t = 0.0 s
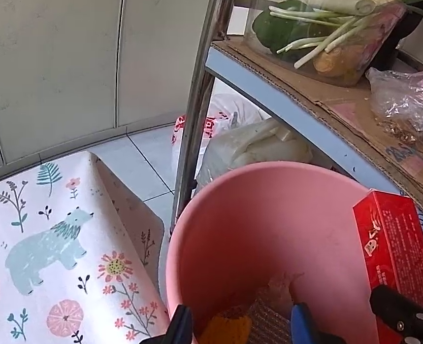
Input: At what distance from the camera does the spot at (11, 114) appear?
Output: Approx. 28.8in
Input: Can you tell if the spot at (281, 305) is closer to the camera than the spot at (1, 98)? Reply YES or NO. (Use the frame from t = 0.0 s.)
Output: YES
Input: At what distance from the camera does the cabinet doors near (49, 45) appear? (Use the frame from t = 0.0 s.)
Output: Approx. 27.1in
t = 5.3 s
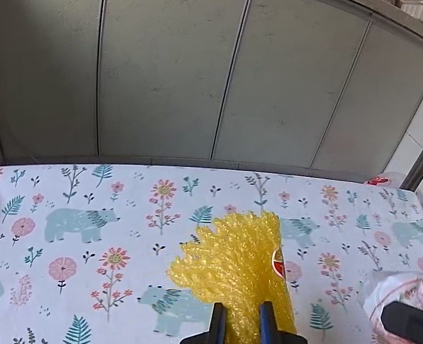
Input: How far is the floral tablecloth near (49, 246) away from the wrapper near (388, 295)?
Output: Approx. 9.7in
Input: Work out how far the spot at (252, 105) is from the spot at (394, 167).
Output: Approx. 27.5in
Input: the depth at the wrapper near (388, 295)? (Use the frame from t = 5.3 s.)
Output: Approx. 5.8in
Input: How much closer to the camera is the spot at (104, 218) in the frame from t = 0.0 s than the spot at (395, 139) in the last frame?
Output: 36.5in
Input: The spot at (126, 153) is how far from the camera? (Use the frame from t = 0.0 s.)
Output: Approx. 39.9in
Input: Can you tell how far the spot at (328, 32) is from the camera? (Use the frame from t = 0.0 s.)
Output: Approx. 13.2in
